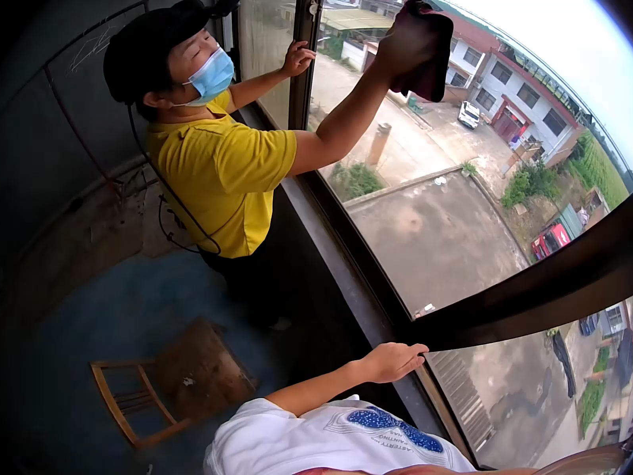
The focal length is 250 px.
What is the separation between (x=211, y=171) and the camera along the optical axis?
38.4 centimetres

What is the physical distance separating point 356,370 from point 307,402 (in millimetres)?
105

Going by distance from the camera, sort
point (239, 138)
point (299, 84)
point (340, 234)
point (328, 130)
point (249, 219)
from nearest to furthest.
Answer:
point (239, 138) → point (328, 130) → point (249, 219) → point (299, 84) → point (340, 234)

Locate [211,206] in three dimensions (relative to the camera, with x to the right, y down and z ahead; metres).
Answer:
(-0.221, -0.067, 0.479)

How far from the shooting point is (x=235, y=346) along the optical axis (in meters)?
1.353

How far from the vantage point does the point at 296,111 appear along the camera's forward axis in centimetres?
80.5

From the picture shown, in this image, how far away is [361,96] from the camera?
0.395 metres

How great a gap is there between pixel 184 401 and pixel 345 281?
2.831 ft

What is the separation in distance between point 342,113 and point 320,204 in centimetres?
52.7

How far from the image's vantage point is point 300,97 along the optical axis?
2.457 ft

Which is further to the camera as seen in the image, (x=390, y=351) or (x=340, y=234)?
(x=340, y=234)

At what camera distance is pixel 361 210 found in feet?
20.373

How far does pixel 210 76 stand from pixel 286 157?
0.205 metres

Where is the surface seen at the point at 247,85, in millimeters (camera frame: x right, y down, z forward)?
(-222, -489, 651)

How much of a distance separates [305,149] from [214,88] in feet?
0.668

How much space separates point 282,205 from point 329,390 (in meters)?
0.872

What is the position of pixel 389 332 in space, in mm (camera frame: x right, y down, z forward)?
(240, 312, 739)

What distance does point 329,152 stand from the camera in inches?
17.06

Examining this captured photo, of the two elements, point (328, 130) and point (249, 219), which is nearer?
point (328, 130)

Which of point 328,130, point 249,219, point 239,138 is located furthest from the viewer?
point 249,219

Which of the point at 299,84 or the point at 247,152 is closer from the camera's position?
the point at 247,152

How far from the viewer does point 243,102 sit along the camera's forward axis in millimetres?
693

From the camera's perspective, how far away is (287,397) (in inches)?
14.29
